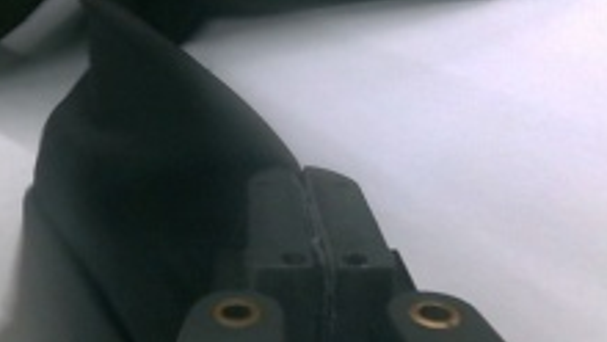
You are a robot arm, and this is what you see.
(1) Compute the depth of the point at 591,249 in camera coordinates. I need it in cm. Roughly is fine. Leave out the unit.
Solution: 19
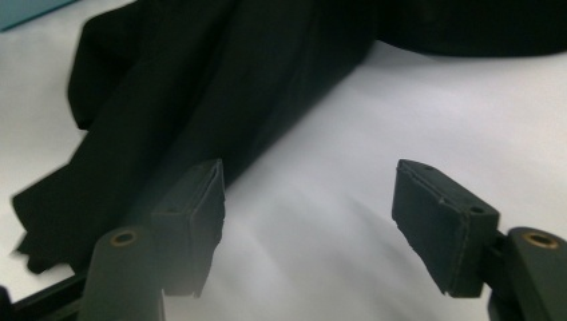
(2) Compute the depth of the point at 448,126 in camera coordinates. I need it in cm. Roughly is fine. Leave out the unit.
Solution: 15
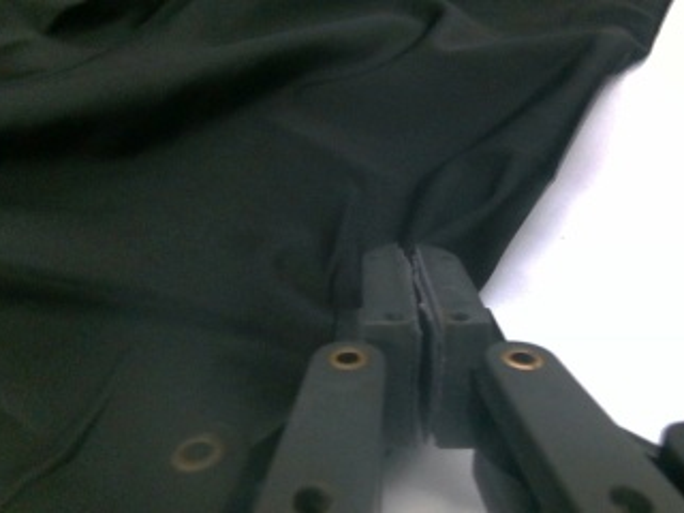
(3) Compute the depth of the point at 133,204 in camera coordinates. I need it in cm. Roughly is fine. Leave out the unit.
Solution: 15
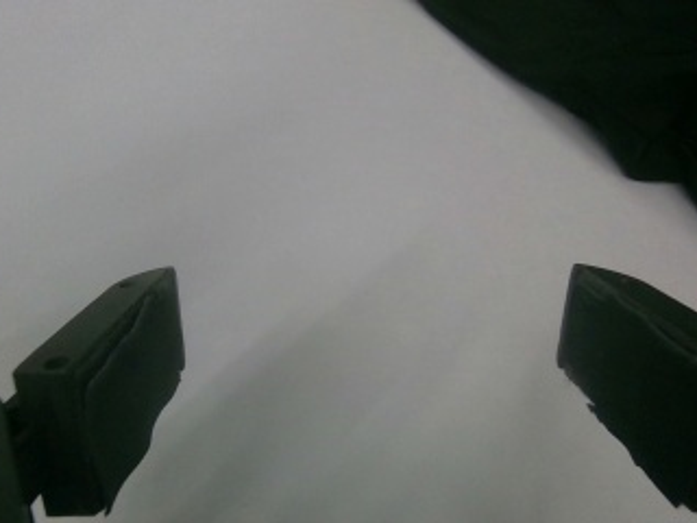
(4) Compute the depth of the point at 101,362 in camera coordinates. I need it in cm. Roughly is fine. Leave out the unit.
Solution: 6
